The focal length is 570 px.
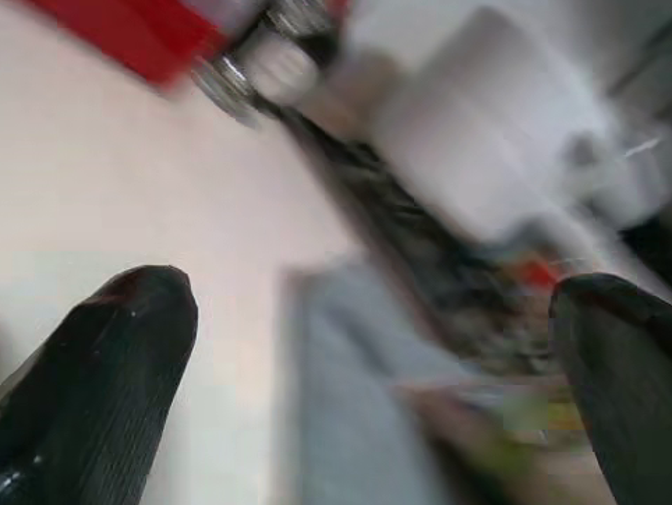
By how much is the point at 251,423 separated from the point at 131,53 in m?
0.226

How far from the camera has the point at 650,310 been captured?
0.261 ft

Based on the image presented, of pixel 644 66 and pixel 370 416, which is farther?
pixel 644 66

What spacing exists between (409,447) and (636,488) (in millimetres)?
143

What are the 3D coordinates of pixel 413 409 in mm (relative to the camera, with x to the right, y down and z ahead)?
(32, 66, 242)

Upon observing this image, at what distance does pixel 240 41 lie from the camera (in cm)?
45.7

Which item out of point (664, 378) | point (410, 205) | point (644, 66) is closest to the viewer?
point (664, 378)

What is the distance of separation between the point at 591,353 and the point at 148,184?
0.647 feet

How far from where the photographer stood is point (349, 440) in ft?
0.642

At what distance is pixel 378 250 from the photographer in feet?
1.403

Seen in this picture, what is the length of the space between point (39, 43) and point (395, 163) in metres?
0.333

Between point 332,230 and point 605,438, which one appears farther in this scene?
point 332,230

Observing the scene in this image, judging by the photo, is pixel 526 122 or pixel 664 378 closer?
pixel 664 378

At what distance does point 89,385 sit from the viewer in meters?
0.065

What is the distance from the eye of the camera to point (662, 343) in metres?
0.073

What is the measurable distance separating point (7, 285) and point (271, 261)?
0.128 m

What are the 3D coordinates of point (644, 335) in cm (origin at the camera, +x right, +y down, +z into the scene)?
(4.1, 1.1, 7.6)

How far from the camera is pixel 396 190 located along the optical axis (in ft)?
1.796

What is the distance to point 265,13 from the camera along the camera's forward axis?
441 mm

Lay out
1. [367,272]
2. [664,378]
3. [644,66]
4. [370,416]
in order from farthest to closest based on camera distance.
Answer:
[644,66]
[367,272]
[370,416]
[664,378]

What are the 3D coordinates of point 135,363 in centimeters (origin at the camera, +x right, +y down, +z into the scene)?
(-2.7, 1.5, 7.6)

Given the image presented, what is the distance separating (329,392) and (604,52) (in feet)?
2.805

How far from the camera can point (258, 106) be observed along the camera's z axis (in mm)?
483
